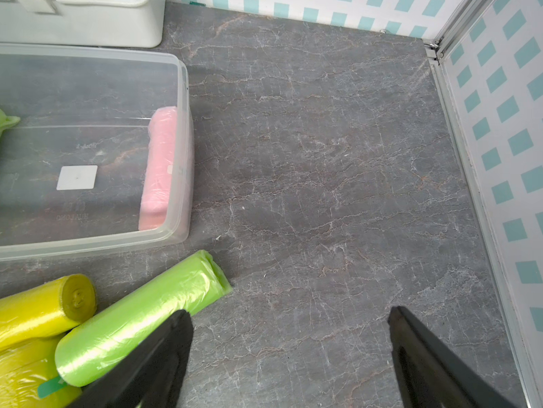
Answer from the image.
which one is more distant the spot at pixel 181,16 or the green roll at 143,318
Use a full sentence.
Measured from the camera, the farther of the spot at pixel 181,16 and the green roll at 143,318 is the spot at pixel 181,16.
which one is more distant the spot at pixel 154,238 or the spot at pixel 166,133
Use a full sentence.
Measured from the camera, the farther of the spot at pixel 154,238 and the spot at pixel 166,133 is the spot at pixel 166,133.
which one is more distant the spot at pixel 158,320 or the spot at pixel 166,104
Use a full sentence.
Measured from the camera, the farther of the spot at pixel 158,320 and the spot at pixel 166,104 is the spot at pixel 166,104.
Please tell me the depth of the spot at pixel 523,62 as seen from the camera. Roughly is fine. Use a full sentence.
The camera is separated from the spot at pixel 523,62 by 329 millimeters.
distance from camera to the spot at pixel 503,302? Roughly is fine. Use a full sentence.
The spot at pixel 503,302 appears at a camera distance of 307 millimeters.
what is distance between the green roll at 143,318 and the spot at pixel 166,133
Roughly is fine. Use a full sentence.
The distance from the green roll at 143,318 to the spot at pixel 166,133 is 192 millimeters.
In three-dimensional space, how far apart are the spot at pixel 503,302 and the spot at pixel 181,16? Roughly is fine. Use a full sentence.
The spot at pixel 181,16 lies at a distance from the spot at pixel 503,302 of about 678 millimeters.
